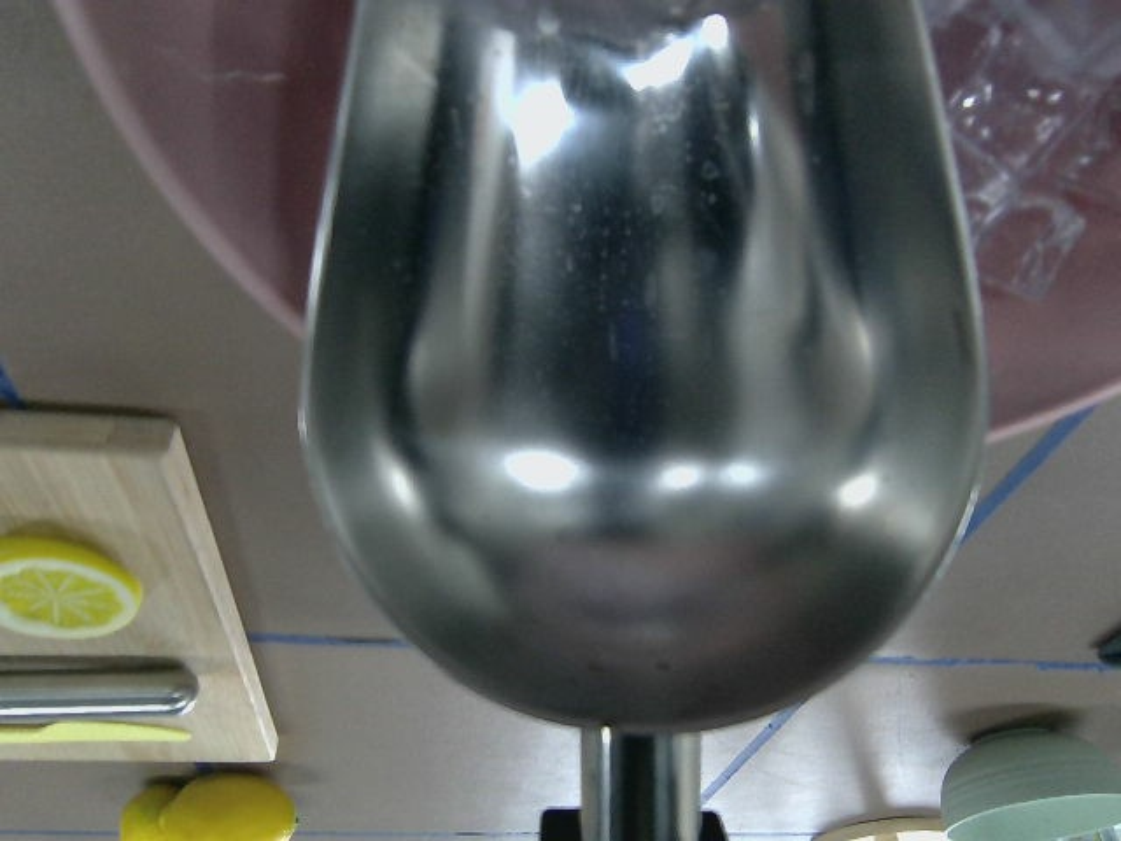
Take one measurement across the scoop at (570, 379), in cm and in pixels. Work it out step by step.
Actual size ≈ 9.0 cm
Opposite edges: (305, 379), (981, 379)
Size in the image = 981 − 305 = 676 px
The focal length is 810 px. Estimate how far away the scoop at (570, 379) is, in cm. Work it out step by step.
Depth = focal length × actual size / size in the image = 810 × 9.0 / 676 = 10.8 cm
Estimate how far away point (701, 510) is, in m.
0.101
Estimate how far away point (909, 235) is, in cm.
10.5
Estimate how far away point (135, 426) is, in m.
0.289
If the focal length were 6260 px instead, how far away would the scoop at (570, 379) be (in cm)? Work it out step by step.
Depth = focal length × actual size / size in the image = 6260 × 9.0 / 676 = 83.3 cm
